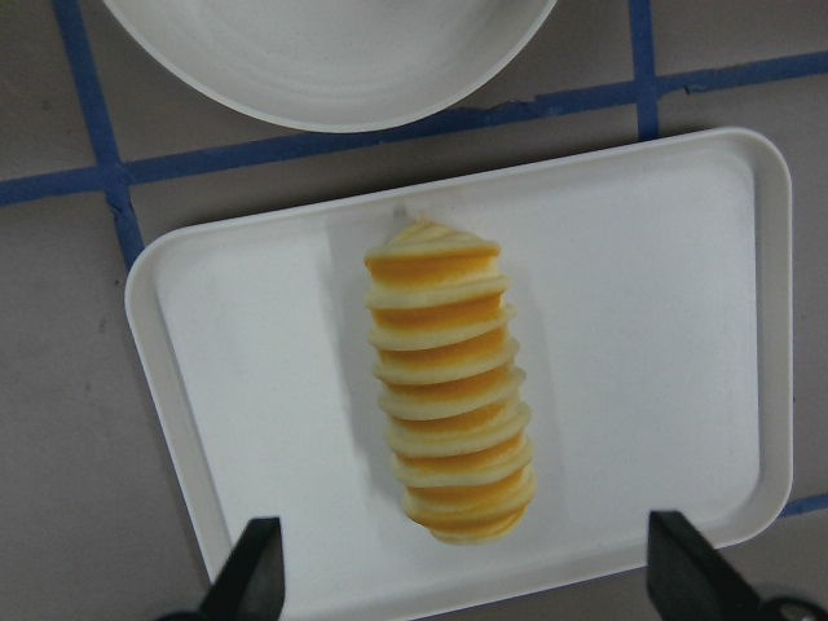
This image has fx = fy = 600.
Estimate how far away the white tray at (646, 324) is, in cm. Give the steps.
Physical span: about 31.0 cm
Edges: (168, 448), (792, 331)
Span in the image = sqrt((792 - 168)^2 + (448 - 331)^2) = 635 px
Distance = focal length * physical span / span in the image = 600 * 31.0 / 635 = 29.3 cm
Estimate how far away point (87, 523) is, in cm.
29.8
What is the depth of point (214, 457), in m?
0.29
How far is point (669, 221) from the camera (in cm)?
28.7
